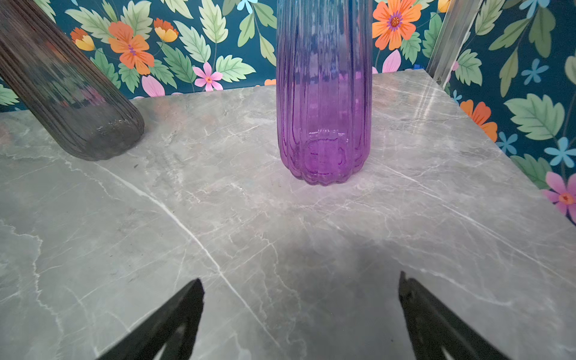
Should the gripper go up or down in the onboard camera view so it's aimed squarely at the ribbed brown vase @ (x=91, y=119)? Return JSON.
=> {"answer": "up"}
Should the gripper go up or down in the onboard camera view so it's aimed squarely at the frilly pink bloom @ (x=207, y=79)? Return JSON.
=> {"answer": "up"}
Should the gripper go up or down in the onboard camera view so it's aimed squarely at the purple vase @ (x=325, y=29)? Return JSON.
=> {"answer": "up"}
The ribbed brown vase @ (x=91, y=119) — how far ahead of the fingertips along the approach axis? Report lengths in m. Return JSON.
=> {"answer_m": 0.201}
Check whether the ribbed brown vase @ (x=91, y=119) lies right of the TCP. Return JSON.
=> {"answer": false}
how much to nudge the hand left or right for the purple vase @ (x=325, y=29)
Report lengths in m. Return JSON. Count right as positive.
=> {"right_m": 0.018}
